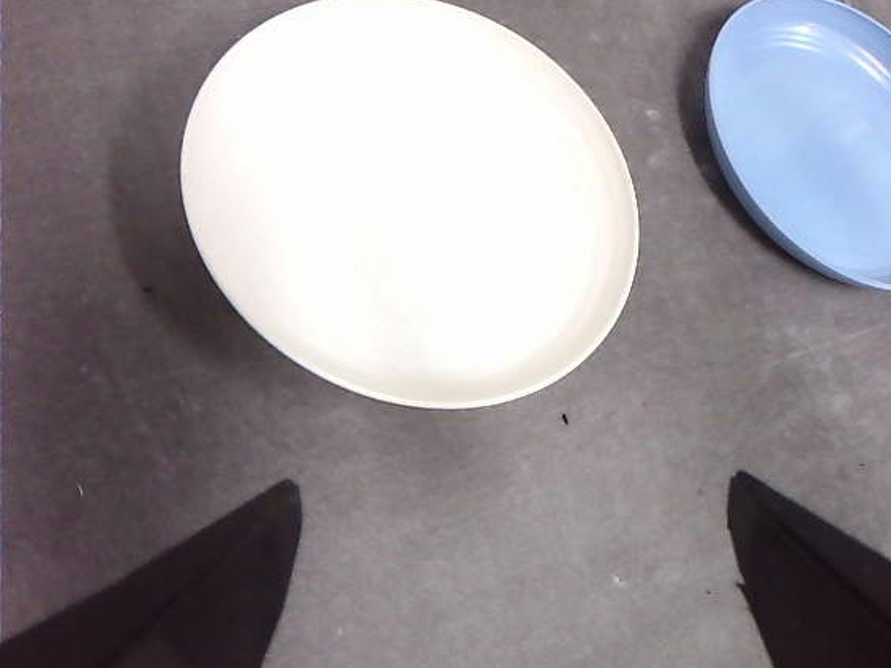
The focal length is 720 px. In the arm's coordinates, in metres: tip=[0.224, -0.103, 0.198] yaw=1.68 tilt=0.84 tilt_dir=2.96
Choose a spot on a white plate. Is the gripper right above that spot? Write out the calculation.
White plate: pixel (408, 198)
Spot straight below the gripper: (381, 587)
Error right in the picture ≈ -0.002 m
Error up in the picture ≈ 0.172 m
Picture right, in the arm's axes = (cos(yaw), sin(yaw)) = (cos(1.68), sin(1.68)) = (-0.109, 0.994)
Picture up, in the arm's axes = (-sin(yaw), cos(yaw)) = (-0.994, -0.109)
Move = error right × picture right + error up × picture up = -0.002 × (-0.109, 0.994) + 0.172 × (-0.994, -0.109) = (-0.171, -0.021) m
Target = tip + move = (0.224, -0.103) + (-0.171, -0.021) = (0.053, -0.124) m
Length of the move = √((-0.171)² + (-0.021)²) = 0.172 m
Lined up (within 0.02 m)? 0.172 ≥ 0.02, so no
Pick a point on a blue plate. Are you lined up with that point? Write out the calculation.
Blue plate: pixel (845, 138)
Spot straight below the gripper: (381, 587)
Error right in the picture ≈ 0.271 m
Error up in the picture ≈ 0.274 m
Picture right, in the arm's axes = (cos(yaw), sin(yaw)) = (cos(1.68), sin(1.68)) = (-0.109, 0.994)
Picture up, in the arm's axes = (-sin(yaw), cos(yaw)) = (-0.994, -0.109)
Move = error right × picture right + error up × picture up = 0.271 × (-0.109, 0.994) + 0.274 × (-0.994, -0.109) = (-0.302, 0.240) m
Target = tip + move = (0.224, -0.103) + (-0.302, 0.240) = (-0.078, 0.137) m
Length of the move = √((-0.302)² + 0.240²) = 0.386 m
Lined up (within 0.02 m)? 0.386 ≥ 0.02, so no
